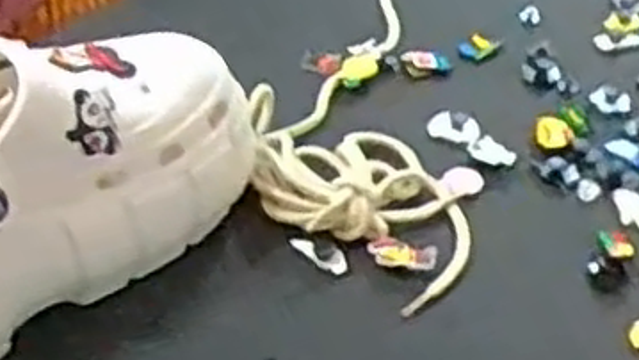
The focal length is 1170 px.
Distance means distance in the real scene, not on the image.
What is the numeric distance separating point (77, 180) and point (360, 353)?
16.0 centimetres

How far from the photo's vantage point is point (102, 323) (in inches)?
22.73

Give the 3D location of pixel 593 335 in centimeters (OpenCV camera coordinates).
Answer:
(13.7, 7.8, 59.2)

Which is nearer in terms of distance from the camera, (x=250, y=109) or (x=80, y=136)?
(x=80, y=136)

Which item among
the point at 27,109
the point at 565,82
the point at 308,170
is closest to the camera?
the point at 27,109

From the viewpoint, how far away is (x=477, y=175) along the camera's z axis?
0.679m

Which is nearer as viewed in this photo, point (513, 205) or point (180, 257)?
point (180, 257)

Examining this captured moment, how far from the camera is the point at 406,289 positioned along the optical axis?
603 mm

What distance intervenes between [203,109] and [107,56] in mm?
55

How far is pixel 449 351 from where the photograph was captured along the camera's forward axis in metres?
0.573

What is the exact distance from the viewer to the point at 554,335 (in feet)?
1.938

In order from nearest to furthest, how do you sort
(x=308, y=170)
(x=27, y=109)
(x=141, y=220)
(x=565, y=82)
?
(x=27, y=109), (x=141, y=220), (x=308, y=170), (x=565, y=82)

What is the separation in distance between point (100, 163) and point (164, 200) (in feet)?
0.151

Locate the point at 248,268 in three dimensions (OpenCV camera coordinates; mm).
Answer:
(-38, 46, 616)

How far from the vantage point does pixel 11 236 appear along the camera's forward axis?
528mm

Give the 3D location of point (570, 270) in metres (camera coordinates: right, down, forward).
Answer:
(0.132, 0.048, 0.626)

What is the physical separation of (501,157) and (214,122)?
0.613 ft

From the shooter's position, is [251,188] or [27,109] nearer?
[27,109]

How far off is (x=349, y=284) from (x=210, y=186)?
0.088 meters

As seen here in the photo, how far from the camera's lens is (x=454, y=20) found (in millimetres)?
1020

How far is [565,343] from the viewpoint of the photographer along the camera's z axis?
1.930ft

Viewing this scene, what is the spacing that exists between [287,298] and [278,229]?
1.63 inches

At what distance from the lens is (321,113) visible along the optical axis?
0.732 m
